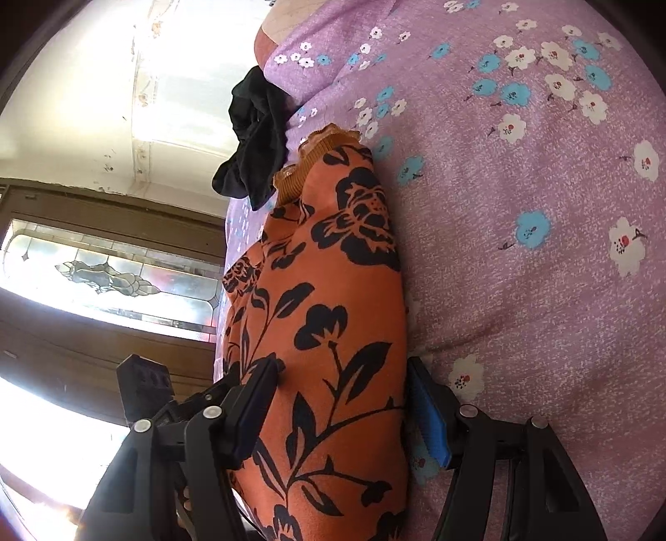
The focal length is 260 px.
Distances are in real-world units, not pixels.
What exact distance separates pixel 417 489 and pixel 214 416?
0.094m

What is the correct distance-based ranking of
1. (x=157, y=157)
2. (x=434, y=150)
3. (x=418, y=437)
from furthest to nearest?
(x=157, y=157) → (x=434, y=150) → (x=418, y=437)

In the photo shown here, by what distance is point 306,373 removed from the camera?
0.107 m

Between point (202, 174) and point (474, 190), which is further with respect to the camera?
point (202, 174)

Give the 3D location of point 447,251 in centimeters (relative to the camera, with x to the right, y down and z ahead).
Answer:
(5.3, -2.0, 11.4)

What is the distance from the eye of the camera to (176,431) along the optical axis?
0.065 meters

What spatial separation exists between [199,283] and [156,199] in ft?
1.593

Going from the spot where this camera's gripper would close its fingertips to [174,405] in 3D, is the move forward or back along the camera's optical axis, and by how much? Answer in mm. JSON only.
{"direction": "forward", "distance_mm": 29}

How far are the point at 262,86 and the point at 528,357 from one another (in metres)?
0.599

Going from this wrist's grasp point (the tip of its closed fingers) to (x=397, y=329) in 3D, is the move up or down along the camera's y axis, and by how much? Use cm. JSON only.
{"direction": "up", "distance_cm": 2.1}

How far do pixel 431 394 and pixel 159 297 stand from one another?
1131mm

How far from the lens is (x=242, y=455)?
2.60 inches

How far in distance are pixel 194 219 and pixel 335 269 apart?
3.898ft

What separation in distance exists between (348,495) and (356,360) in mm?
57

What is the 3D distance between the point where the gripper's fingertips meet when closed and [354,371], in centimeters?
3.2

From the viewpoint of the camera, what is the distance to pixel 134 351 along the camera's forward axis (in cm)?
76.7

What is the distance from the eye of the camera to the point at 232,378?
0.202 m

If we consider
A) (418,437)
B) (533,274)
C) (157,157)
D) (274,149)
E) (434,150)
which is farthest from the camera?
(157,157)

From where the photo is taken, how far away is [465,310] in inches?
3.94

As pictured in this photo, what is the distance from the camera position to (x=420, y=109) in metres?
0.144

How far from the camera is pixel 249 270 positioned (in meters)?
0.289

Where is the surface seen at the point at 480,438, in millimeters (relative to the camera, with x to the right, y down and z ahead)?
(44, 44, 60)

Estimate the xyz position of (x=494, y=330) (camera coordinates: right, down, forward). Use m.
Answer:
(0.062, 0.014, 0.087)

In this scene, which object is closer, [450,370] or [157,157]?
[450,370]

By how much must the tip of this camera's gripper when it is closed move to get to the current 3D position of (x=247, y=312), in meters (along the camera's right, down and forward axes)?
(-0.062, -0.024, 0.038)

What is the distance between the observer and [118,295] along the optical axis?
0.783m

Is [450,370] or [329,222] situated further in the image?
[329,222]
